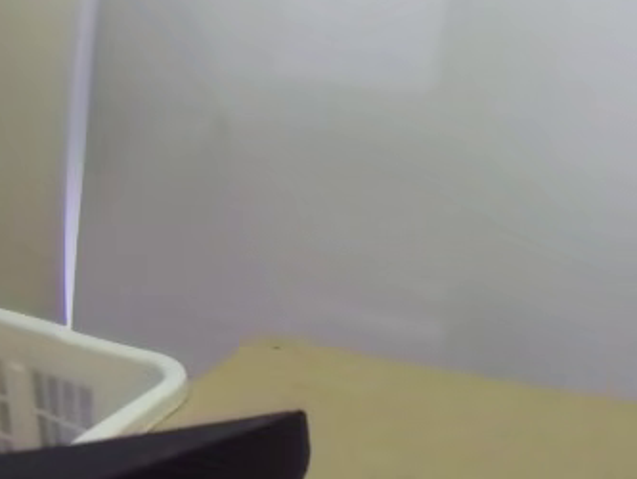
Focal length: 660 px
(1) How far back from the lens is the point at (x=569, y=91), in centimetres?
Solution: 60.0
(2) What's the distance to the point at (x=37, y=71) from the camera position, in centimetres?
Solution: 85.8
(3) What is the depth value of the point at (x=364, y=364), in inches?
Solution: 18.4
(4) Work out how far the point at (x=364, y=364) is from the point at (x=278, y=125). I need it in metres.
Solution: 0.344
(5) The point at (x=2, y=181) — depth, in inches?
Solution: 36.1
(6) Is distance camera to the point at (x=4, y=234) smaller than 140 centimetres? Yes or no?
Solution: Yes.
